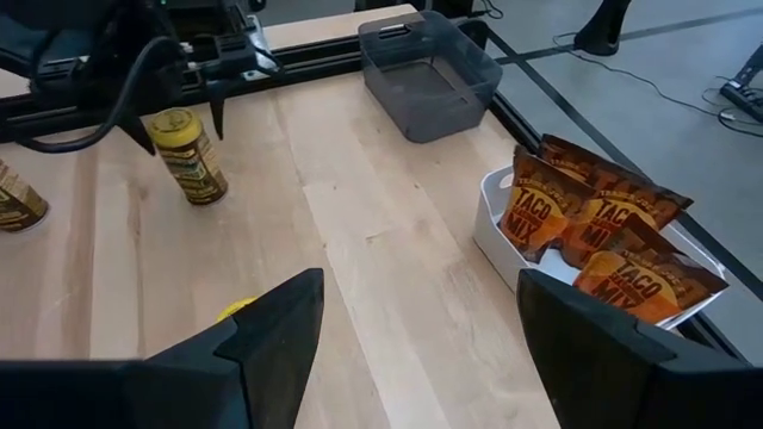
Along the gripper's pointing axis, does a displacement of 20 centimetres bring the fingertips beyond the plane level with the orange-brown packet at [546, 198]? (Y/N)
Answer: N.
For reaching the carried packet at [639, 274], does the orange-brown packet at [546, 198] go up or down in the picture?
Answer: Down.
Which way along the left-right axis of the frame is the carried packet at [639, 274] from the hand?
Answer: Right.
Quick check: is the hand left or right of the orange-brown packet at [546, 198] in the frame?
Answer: Left.
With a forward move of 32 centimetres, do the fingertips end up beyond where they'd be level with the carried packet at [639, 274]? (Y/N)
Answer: Y.
